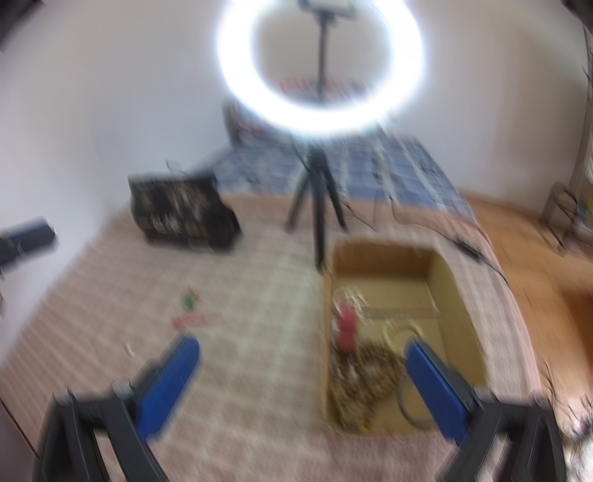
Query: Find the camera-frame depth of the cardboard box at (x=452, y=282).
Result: approx. 283 millimeters
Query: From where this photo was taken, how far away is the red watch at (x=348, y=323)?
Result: approx. 247 millimeters
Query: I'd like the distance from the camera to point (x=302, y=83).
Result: approx. 975 millimeters
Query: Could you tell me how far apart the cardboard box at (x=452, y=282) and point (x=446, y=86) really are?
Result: approx. 1534 millimeters
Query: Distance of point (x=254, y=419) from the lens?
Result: approx. 211 millimeters
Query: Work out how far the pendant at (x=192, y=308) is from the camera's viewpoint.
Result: approx. 341 millimeters
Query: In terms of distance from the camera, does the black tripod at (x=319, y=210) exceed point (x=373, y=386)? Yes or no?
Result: yes
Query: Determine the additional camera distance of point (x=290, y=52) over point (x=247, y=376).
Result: approx. 973 millimeters
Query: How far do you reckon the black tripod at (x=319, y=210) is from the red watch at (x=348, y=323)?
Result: approx. 197 millimeters
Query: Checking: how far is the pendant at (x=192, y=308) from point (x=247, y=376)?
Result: approx. 145 millimeters
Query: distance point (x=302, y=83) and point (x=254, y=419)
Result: approx. 1194 millimeters
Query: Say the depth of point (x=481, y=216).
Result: approx. 1216 millimeters
